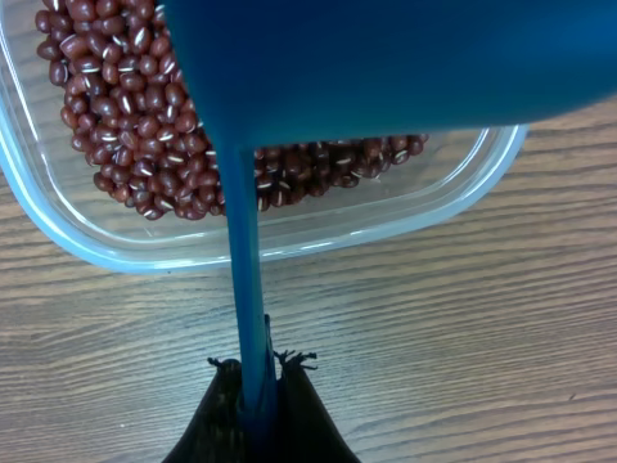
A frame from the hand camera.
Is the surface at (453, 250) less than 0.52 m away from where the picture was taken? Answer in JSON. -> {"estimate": true}
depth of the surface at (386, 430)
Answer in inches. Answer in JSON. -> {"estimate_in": 10.1}
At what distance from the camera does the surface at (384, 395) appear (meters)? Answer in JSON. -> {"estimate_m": 0.247}
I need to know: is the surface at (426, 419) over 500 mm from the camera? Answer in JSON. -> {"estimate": false}
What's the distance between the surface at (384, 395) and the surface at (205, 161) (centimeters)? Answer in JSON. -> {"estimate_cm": 18.0}
